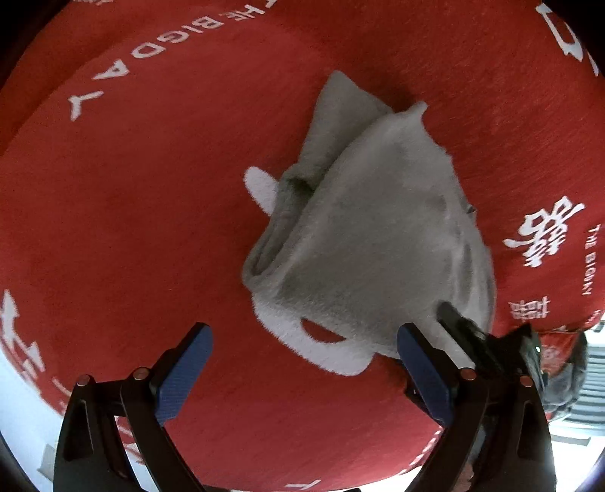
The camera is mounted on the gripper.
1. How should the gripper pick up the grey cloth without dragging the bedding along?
Pinch a raised fold of the grey cloth and lift gently, keeping the fingertips off the red fabric below.
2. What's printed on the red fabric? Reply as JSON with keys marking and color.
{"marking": "English lettering and Chinese characters", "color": "white"}
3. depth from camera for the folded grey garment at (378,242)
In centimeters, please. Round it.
Approximately 18 centimeters.
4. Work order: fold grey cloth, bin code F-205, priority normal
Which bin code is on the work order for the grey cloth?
Bin code F-205
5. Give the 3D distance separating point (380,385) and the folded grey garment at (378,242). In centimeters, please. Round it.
The distance is about 14 centimeters.
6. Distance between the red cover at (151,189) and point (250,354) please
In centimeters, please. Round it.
It comes to 12 centimeters.
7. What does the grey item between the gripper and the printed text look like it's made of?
It looks like a soft, fleecy fabric.
